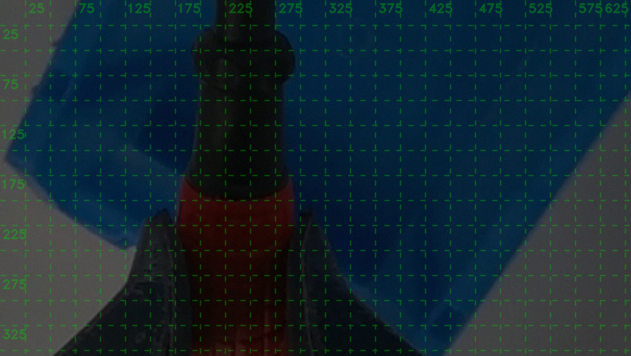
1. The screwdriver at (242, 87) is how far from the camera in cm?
11.2 cm.
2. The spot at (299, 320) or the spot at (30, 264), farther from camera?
The spot at (30, 264).
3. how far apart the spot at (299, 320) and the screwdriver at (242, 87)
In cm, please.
3.5 cm.
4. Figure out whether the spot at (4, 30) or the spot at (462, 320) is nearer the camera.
The spot at (462, 320).
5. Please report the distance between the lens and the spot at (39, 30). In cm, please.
35.5 cm.
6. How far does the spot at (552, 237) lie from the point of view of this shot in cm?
35.0 cm.
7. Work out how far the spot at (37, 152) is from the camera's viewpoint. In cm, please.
25.2 cm.
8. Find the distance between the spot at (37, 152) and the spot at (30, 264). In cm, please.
15.2 cm.
